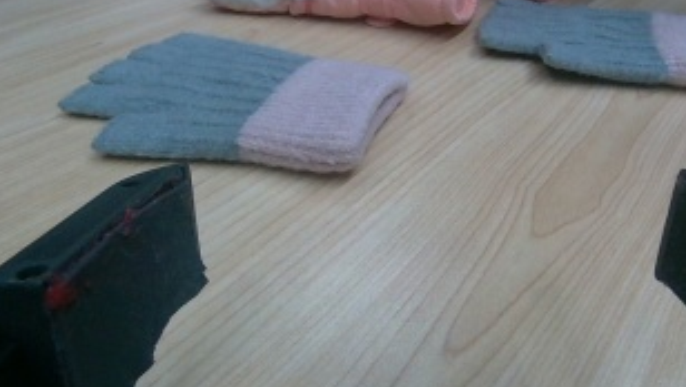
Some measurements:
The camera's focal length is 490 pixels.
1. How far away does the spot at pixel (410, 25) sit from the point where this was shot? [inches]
12.5 in
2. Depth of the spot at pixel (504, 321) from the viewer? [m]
0.146 m
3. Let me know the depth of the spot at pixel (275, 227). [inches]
7.1 in
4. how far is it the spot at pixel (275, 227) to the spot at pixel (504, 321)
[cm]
8.6 cm
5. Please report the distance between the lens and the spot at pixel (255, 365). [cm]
14.0 cm
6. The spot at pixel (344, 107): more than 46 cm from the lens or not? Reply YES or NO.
NO
